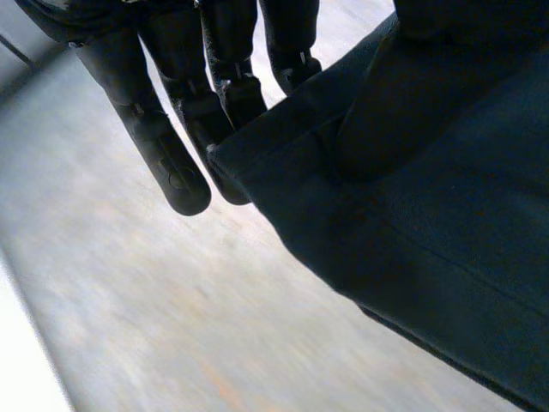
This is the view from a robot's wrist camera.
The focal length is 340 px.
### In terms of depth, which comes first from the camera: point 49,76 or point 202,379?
point 202,379

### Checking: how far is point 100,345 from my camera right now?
roughly 63.2 cm

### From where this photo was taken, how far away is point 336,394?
roughly 48.4 cm

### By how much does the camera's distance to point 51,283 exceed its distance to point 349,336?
roughly 21.8 cm

